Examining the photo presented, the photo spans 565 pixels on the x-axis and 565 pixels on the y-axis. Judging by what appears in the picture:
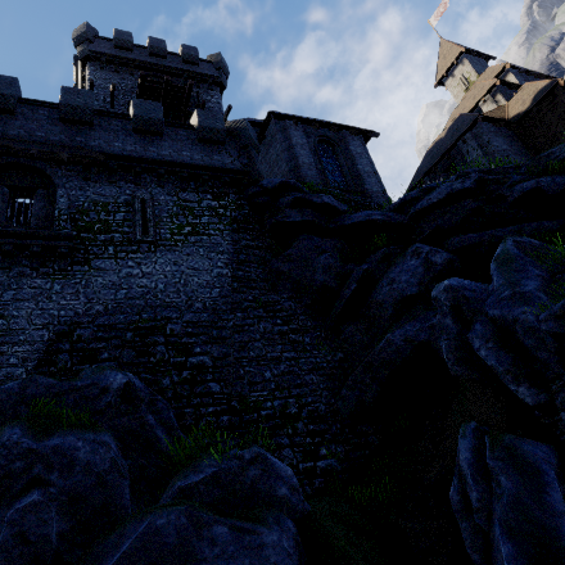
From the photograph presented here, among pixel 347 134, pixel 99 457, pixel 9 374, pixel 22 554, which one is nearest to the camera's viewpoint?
pixel 22 554

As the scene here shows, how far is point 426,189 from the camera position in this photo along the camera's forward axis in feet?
60.0

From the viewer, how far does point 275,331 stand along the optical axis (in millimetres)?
15401

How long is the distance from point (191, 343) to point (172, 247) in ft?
14.3

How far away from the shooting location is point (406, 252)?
1581cm

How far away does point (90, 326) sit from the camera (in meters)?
13.1

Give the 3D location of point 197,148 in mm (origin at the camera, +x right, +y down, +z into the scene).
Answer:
(-4061, -6348, 18986)

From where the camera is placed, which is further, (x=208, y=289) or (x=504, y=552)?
(x=208, y=289)

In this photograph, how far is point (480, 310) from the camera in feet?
34.3

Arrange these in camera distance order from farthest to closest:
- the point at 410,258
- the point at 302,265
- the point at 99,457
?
1. the point at 302,265
2. the point at 410,258
3. the point at 99,457

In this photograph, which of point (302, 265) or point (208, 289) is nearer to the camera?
point (208, 289)

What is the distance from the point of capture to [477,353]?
34.8ft

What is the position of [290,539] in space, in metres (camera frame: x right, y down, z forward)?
(0.13, 4.66, 7.58)

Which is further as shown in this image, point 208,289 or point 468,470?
point 208,289

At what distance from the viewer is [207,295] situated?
1563cm

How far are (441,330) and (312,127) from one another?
16.6m

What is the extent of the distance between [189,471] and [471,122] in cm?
2509

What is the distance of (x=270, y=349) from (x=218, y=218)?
21.1 feet

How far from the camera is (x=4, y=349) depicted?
1187 cm

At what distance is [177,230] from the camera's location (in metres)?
16.6

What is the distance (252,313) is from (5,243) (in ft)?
29.1

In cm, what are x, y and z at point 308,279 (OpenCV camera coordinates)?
(101, -15, 1665)

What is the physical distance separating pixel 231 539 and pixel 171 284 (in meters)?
9.81
